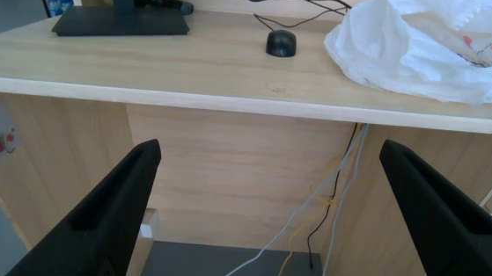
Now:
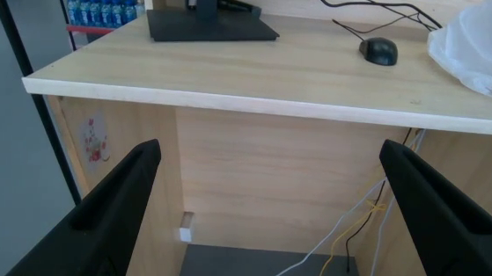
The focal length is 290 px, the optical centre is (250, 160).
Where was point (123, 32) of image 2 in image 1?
[34, 27]
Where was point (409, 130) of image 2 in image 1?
[355, 125]
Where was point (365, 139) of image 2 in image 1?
[317, 135]
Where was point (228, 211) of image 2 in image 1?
[188, 207]
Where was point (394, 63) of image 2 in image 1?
[293, 55]
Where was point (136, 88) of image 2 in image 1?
out of view
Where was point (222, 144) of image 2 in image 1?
[173, 140]
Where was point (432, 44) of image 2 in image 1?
[329, 36]
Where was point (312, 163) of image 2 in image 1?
[264, 159]
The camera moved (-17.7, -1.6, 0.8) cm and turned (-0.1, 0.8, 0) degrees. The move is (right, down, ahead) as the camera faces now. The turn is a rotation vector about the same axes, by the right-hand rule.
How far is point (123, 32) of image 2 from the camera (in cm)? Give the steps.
Same point in image 1: (34, 27)
Lens distortion: small
Without the rotation = (34, 27) rotated by (0.1, -0.8, 0) degrees = (27, 25)
Shift in x = 27 - 123 = -96 px
Pixels from centre = 27 - 250 = -223 px
Depth = (focal length × move right - pixels from centre × move ahead) / shift = (290 × (-17.7) - (-223) × 0.8) / (-96) = (-5133 - (-178.4)) / (-96) = -4954.6 / (-96) = 51.6 cm
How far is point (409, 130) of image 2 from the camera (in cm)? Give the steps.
Same point in image 1: (355, 125)
Lens distortion: small
Without the rotation = (355, 125) rotated by (0.1, -0.8, 0) degrees = (350, 125)
Shift in x = 350 - 409 = -59 px
Pixels from centre = 350 - 250 = 100 px
Depth = (focal length × move right - pixels from centre × move ahead) / shift = (290 × (-17.7) - 100 × 0.8) / (-59) = (-5133 - 80) / (-59) = -5213 / (-59) = 88.4 cm
